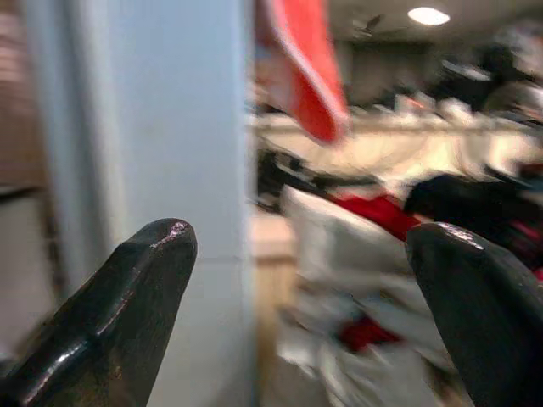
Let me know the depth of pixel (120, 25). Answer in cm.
30.0 centimetres or so.

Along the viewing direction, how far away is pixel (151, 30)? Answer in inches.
Roughly 12.1 inches.

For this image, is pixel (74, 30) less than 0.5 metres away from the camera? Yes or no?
yes

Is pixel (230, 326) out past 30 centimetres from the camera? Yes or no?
yes

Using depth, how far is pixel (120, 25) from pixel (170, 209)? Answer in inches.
It comes to 6.6 inches.

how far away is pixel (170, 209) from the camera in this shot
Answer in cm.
The camera is 34.0 centimetres from pixel (170, 209).

